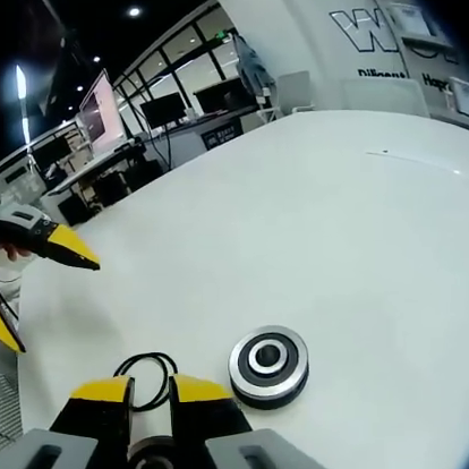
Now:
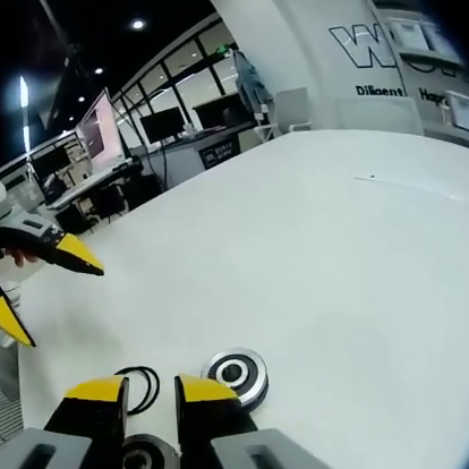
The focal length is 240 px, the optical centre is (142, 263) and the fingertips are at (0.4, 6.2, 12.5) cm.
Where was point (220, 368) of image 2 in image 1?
[253, 350]
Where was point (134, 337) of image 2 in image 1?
[135, 324]
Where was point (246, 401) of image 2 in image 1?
[284, 391]
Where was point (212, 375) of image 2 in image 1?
[244, 358]
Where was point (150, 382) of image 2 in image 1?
[166, 370]
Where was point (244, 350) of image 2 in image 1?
[279, 329]
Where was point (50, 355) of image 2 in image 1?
[47, 347]
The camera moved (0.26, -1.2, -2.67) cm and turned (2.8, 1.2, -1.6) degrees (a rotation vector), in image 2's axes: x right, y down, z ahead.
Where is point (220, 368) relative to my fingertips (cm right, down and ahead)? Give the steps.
In image 1: (253, 350)
Lens distortion: too large to triangulate
Estimated depth ≈ 13.4 cm
Right of the camera ≈ 4.9 cm
Down from the camera ≈ 6.6 cm
Offset = (right, down, depth) - fingertips = (4.9, 6.6, 13.4) - (0.4, 6.2, 12.5) = (4.5, 0.4, 0.9) cm
Would the fingertips close on that exact spot? maybe
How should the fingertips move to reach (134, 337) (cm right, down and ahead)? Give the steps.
In image 1: (135, 324)
Lens distortion: small
Without the rotation = (135, 324) rotated by (-2.8, -1.2, 1.6) degrees = (128, 336)
Shift in x = 128 - 134 = -6 px, too small to triangulate
Estimated depth ≈ 22.3 cm
Right of the camera ≈ -0.8 cm
Down from the camera ≈ 7.1 cm
Offset = (right, down, depth) - fingertips = (-0.8, 7.1, 22.3) - (0.4, 6.2, 12.5) = (-1.2, 0.9, 9.8) cm
Would the fingertips close on that exact spot? no
